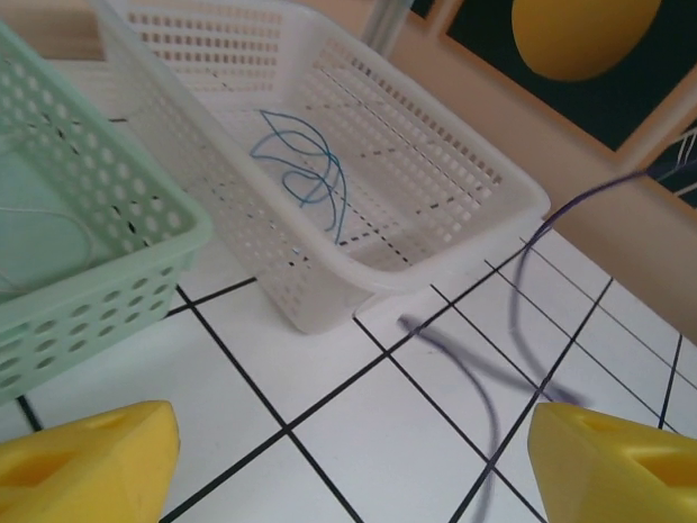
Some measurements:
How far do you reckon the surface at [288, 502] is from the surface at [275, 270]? About 13.1 centimetres.
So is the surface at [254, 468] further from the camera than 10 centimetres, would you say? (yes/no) Yes.
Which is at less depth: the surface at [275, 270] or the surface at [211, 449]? The surface at [211, 449].
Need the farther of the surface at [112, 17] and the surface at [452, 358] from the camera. The surface at [452, 358].
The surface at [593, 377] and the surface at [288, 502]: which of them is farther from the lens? The surface at [593, 377].
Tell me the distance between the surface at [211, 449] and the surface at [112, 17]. About 27.6 centimetres.
